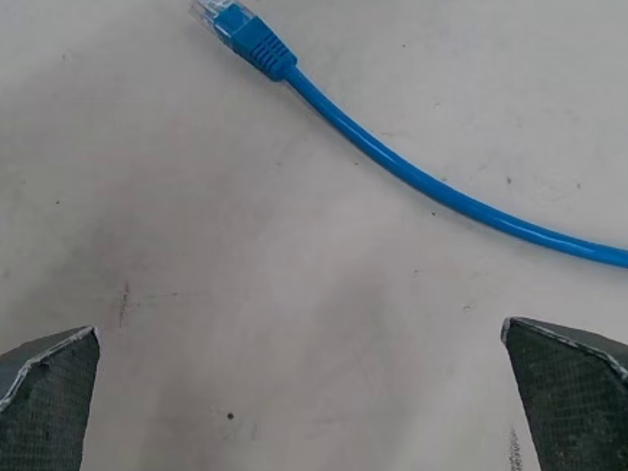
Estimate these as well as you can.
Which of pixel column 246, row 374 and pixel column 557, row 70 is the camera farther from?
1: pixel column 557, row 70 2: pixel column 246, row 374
1

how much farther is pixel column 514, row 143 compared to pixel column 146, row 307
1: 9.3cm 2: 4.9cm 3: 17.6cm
2

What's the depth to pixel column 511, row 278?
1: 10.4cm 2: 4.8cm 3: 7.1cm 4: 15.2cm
4

